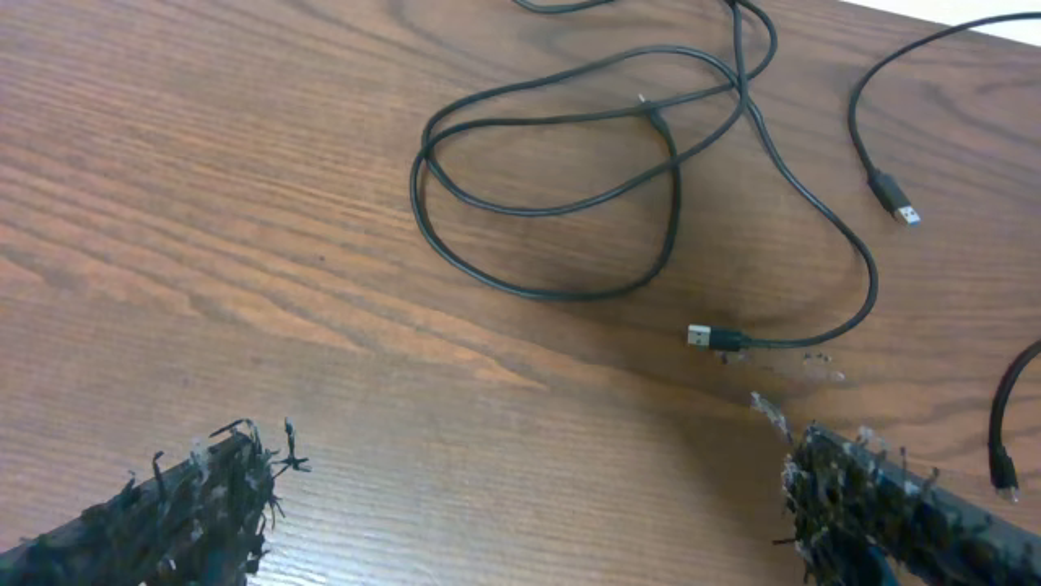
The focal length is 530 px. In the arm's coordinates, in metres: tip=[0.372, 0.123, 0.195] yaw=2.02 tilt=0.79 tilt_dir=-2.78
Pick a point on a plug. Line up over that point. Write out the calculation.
Plug: pixel (895, 192)
Going straight down, the gripper lands at: (481, 488)
Offset right in the picture ≈ 0.275 m
Offset up in the picture ≈ 0.191 m
Picture right, in the arm's axes = (cos(yaw), sin(yaw)) = (cos(2.02), sin(2.02)) = (-0.434, 0.901)
Picture up, in the arm's axes = (-sin(yaw), cos(yaw)) = (-0.901, -0.434)
Move = offset right × picture right + offset up × picture up = 0.275 × (-0.434, 0.901) + 0.191 × (-0.901, -0.434) = (-0.291, 0.165) m
Target = tip + move = (0.372, 0.123) + (-0.291, 0.165) = (0.081, 0.288) m
Length of the move = √((-0.291)² + 0.165²) = 0.335 m
Lined up already (within 0.02 m)? 0.335 ≥ 0.02, so no
